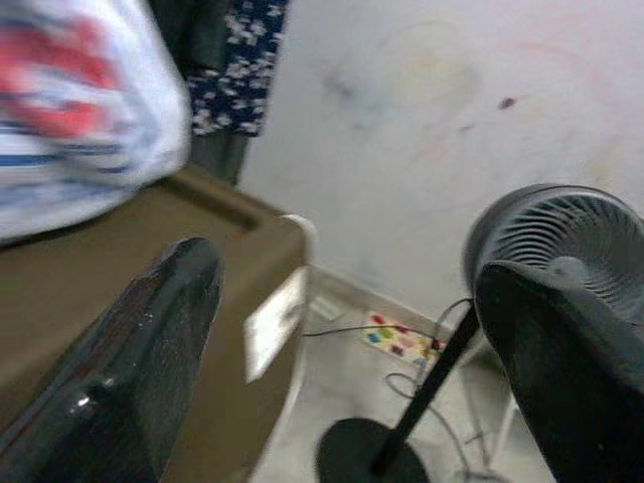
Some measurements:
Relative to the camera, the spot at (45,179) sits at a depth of 22.8 centimetres.
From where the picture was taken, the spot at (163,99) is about 31.6 centimetres away.
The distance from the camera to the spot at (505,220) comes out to 61.0 centimetres.
